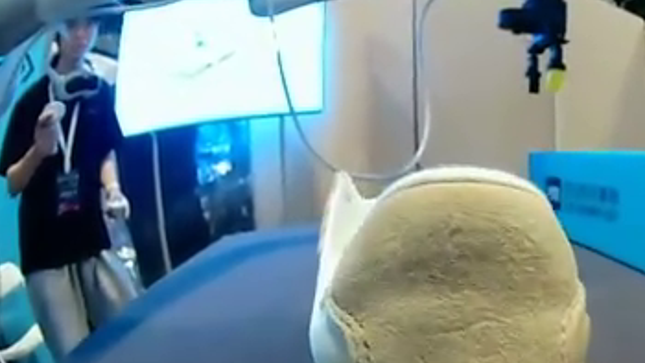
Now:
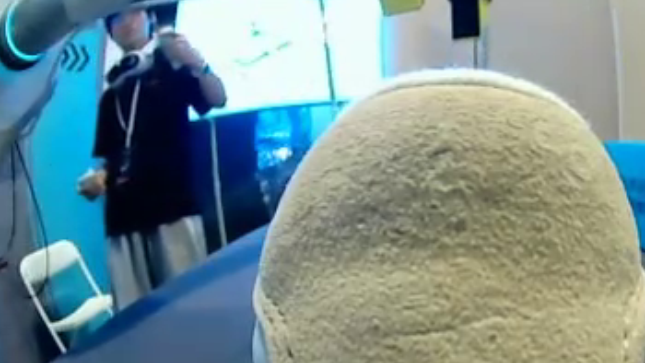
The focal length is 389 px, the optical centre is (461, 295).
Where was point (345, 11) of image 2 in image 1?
[288, 22]
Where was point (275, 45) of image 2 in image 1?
[218, 56]
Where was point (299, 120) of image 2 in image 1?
[238, 133]
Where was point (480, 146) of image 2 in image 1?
moved
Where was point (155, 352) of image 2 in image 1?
out of view
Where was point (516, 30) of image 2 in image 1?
[456, 41]
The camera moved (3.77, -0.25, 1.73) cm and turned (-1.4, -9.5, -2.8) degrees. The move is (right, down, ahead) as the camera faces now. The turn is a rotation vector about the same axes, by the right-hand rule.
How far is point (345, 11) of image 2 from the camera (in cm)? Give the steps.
In image 1: (288, 22)
Lens distortion: too large to triangulate
Depth by eye ~ 145.2 cm
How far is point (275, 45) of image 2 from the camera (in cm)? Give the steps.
In image 1: (218, 56)
Lens distortion: too large to triangulate
Depth by eye ~ 137.1 cm
